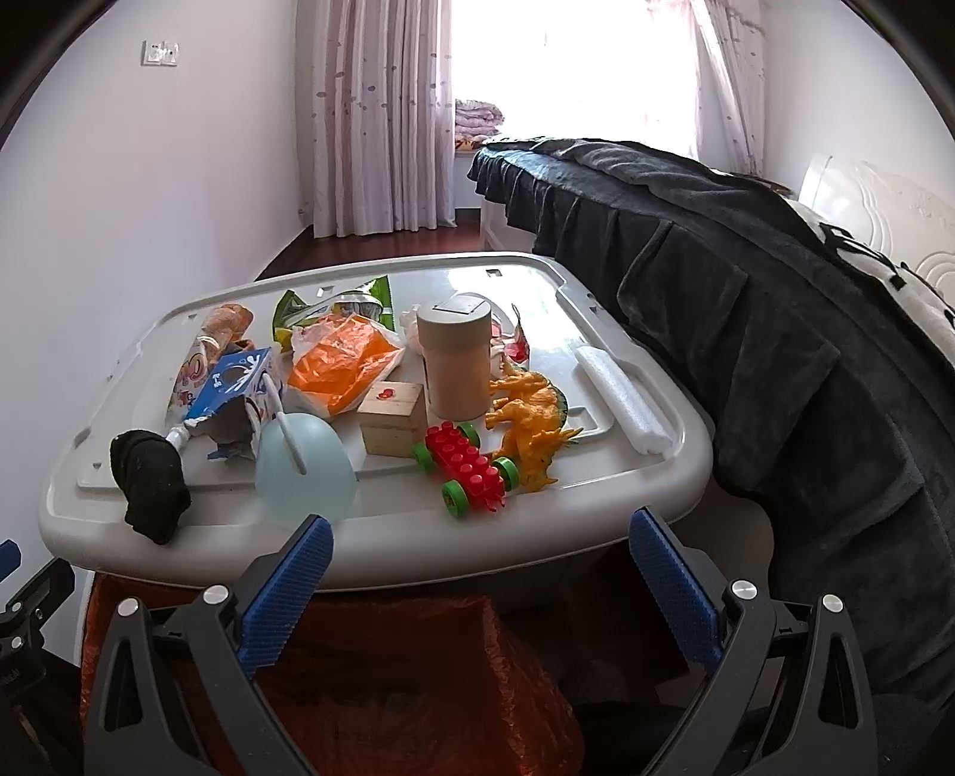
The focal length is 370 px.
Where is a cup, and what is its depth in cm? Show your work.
Pixel: (457, 359)
Edge pixels: (423, 357), (490, 357)
Size in the image = 490 - 423 = 67 px
Physical size ≈ 4.4 cm
Depth = focal length * physical size / size in the image = 370 * 4.4 / 67 = 24.3 cm
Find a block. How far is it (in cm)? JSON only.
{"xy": [391, 418], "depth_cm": 21.6}
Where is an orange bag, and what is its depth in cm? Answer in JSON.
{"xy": [344, 359], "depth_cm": 26.0}
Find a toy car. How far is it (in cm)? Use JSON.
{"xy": [466, 469], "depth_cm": 19.3}
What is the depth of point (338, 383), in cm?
24.8
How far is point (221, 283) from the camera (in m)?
0.939
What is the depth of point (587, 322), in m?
0.368
